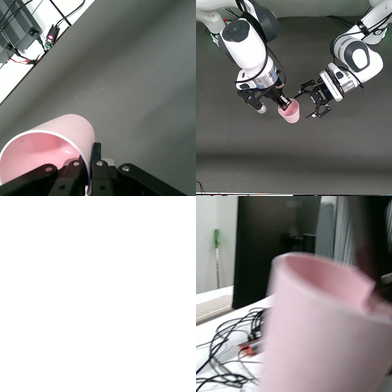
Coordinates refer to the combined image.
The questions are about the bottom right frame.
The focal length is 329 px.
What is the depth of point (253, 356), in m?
0.93
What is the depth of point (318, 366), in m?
0.17
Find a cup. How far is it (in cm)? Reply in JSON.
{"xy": [324, 360], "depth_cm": 16.7}
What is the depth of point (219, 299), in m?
1.28
